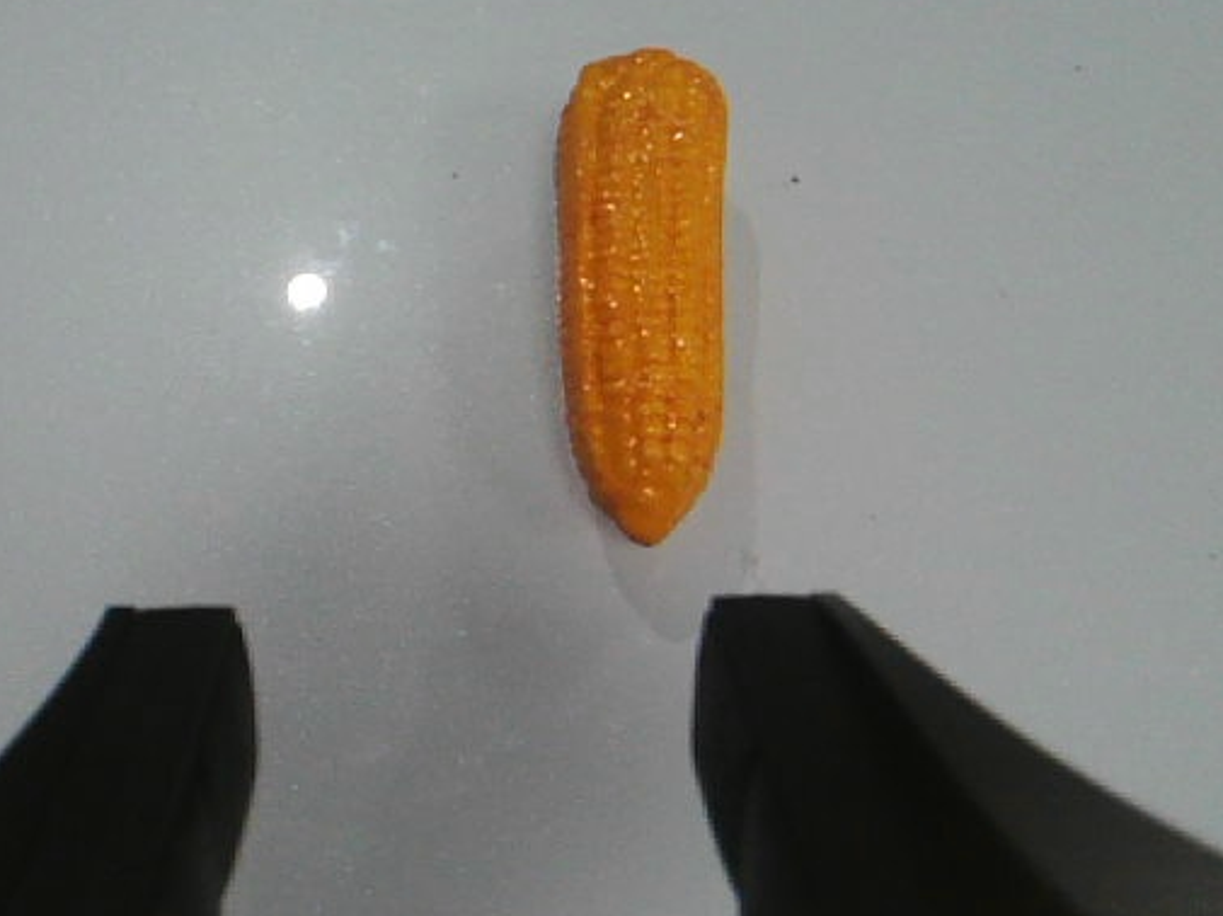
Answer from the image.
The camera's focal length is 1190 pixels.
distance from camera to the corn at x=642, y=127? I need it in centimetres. 30.7 centimetres.
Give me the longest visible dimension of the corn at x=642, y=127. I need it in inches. 5.1 inches.
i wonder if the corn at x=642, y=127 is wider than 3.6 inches No.
